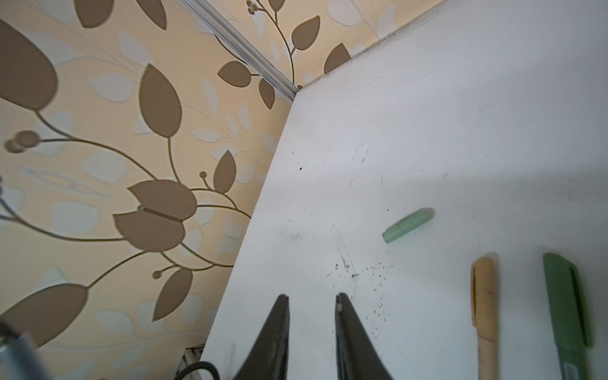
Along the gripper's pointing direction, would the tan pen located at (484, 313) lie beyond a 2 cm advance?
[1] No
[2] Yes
[2] Yes
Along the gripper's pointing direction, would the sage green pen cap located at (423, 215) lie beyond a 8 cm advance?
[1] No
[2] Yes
[2] Yes
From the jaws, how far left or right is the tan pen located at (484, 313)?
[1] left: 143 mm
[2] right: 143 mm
[2] right: 143 mm
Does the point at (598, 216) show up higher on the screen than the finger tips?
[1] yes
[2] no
[1] yes
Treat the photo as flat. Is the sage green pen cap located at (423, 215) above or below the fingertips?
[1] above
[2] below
[1] above
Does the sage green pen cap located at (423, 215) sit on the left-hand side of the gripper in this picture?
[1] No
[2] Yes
[1] No
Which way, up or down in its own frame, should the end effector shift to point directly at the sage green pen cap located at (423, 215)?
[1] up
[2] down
[2] down
